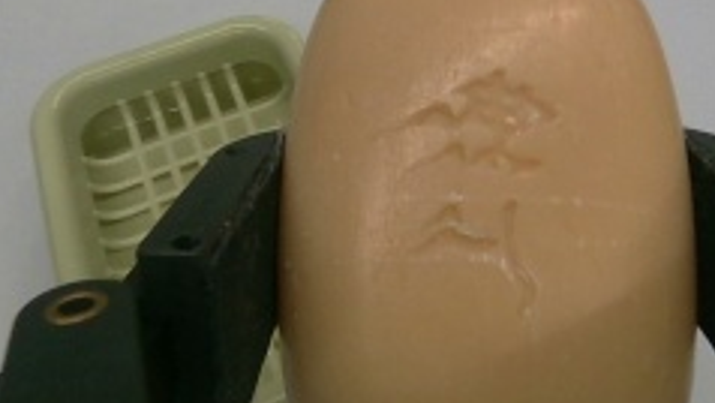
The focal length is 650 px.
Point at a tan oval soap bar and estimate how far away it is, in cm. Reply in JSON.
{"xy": [491, 281], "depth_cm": 7.3}
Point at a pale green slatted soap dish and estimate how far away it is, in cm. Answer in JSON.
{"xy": [130, 121], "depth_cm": 20.7}
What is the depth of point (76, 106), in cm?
19.6
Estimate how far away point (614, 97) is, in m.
0.08
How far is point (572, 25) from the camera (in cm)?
8.1
